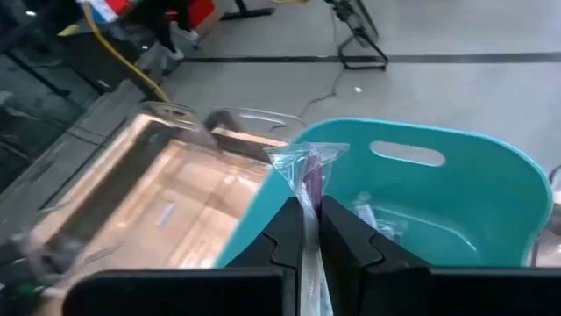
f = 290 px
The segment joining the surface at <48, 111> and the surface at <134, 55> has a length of 3.7 ft.
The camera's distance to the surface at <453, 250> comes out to 0.8 ft.
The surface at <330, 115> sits 5.6 ft from the camera.
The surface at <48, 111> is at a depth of 9.4 ft.
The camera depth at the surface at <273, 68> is 7.4 ft.
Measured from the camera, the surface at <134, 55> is 8.8 ft away.
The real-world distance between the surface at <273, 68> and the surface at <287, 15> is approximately 2.6 ft.
